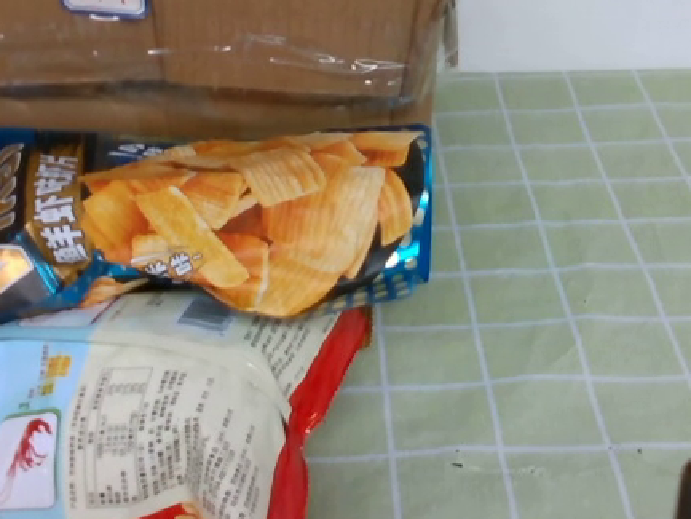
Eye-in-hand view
The camera sees the red-and-white bag at [96, 443] at a depth of 36 cm.
Point [200, 492] is at a depth of 34 cm.
The picture puts point [342, 122] at a depth of 48 cm.
The distance of the red-and-white bag at [96, 443] from point [450, 272] is about 24 cm.
